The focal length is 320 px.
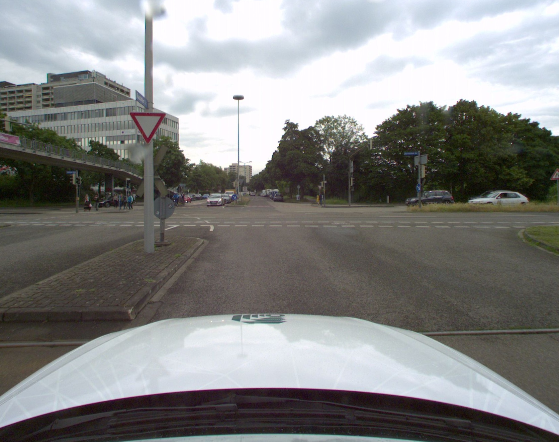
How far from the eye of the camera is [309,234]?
34.0ft

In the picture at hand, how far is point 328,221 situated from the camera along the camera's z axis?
14534 millimetres

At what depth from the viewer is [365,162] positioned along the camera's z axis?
164 feet

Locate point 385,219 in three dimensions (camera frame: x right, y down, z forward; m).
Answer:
(4.99, -0.13, 16.10)

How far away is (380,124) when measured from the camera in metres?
48.8

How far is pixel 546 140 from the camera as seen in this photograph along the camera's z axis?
4390 centimetres

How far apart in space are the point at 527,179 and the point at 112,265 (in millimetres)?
48764

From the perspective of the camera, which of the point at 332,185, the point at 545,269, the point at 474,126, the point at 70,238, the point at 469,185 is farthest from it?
the point at 332,185

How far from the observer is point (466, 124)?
144 ft

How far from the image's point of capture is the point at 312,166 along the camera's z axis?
54697 millimetres

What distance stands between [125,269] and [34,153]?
30.6 metres

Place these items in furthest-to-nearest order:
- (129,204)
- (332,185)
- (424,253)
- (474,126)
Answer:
(332,185)
(474,126)
(129,204)
(424,253)

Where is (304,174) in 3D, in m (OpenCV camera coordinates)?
(4.35, -8.69, 60.49)

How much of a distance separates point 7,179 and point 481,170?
6977cm

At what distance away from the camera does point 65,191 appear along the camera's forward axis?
48866 millimetres

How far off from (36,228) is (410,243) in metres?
13.9

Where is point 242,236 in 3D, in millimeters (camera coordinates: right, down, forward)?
(-1211, 446, 10180)

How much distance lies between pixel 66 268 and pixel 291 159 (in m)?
50.3

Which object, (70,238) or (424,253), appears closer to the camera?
(424,253)

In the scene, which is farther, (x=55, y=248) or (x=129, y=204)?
(x=129, y=204)

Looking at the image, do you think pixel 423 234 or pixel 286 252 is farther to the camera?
pixel 423 234

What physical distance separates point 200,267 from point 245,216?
12.9 metres

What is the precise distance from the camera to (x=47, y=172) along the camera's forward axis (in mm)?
38651
